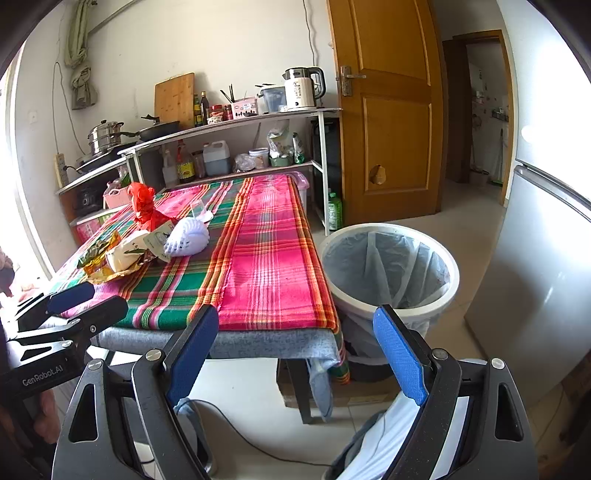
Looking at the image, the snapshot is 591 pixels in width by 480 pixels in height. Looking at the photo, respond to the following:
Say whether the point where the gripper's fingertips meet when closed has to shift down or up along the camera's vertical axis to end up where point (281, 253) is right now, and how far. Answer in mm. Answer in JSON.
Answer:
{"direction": "up", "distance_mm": 30}

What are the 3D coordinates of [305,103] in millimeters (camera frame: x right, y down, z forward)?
(54, -697, 932)

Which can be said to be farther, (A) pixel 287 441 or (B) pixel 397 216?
(B) pixel 397 216

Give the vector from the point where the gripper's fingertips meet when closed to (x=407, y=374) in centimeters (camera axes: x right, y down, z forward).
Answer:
(4.2, 1.2, -6.0)

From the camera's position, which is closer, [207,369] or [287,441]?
[287,441]

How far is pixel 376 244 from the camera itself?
0.447 m

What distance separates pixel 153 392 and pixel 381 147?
4.626 feet

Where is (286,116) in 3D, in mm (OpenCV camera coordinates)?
(-40, -693, 1052)

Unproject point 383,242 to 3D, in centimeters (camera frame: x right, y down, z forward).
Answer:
(18.3, -1.4, 44.2)

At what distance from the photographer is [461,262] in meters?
1.003

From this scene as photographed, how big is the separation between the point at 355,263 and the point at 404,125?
1.151m

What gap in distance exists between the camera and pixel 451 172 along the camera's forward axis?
2144mm

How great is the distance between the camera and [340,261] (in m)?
0.436

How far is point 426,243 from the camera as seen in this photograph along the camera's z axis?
382mm

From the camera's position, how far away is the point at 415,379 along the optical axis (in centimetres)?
6.2

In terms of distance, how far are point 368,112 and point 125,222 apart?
124.8 centimetres

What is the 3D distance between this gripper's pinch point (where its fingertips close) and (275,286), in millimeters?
122

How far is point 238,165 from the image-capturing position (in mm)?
1327

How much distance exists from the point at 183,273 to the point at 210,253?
5.2cm

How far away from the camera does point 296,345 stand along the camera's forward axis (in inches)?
7.85

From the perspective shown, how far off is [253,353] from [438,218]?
5.540 ft

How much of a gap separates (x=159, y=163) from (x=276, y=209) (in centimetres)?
126.8

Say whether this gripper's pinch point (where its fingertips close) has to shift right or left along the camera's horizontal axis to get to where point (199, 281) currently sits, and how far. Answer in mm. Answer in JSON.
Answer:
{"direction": "left", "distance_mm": 119}

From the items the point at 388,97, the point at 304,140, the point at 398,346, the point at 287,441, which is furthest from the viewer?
the point at 304,140

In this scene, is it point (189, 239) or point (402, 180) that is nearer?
point (189, 239)

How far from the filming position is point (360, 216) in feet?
4.566

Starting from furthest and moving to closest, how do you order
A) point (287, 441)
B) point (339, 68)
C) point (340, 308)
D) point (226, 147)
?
1. point (226, 147)
2. point (339, 68)
3. point (287, 441)
4. point (340, 308)
